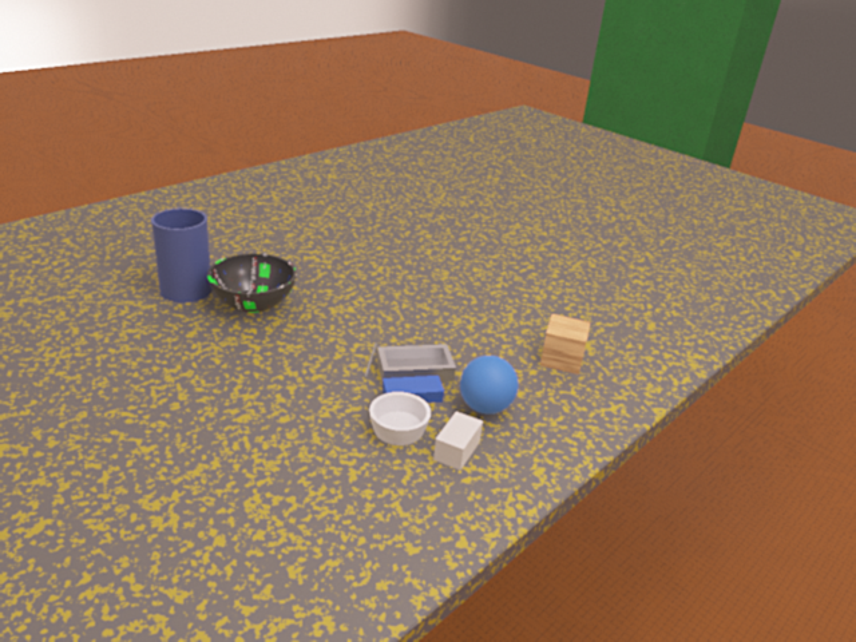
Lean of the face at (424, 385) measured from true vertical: 88°
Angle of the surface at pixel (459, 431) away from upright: 90°
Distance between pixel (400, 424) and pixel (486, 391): 4in
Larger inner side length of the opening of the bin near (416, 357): 3in
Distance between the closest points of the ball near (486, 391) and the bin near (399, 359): 1in
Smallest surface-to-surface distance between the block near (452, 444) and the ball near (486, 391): 1in
